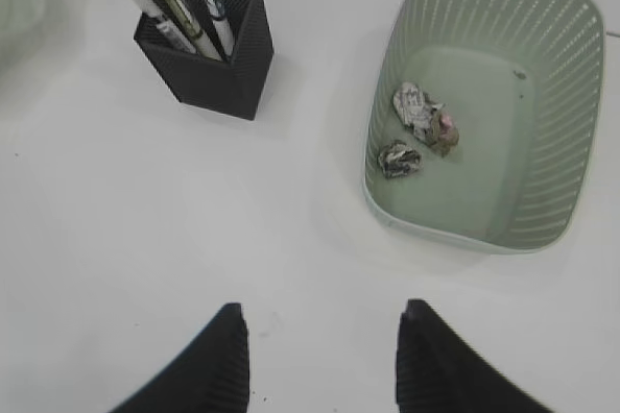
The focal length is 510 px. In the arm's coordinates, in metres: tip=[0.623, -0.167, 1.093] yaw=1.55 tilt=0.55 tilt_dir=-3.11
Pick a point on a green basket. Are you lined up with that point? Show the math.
Green basket: at (574, 94)
Spot straight below the gripper: (324, 284)
Error right in the picture: about 0.197 m
Error up in the picture: about 0.149 m
Picture right, in the arm's axes = (cos(yaw), sin(yaw)) = (cos(1.55), sin(1.55)) = (0.021, 1.000)
Picture up, in the arm's axes = (-sin(yaw), cos(yaw)) = (-1.000, 0.021)
Move = error right * picture right + error up * picture up = 0.197 * (0.021, 1.000) + 0.149 * (-1.000, 0.021) = (-0.145, 0.200) m
Goal = tip + move = (0.623, -0.167) + (-0.145, 0.200) = (0.478, 0.033) m
Distance to move = sqrt((-0.145)^2 + 0.200^2) = 0.247 m
Lined up (within 0.02 m)? 0.247 >= 0.02, so no
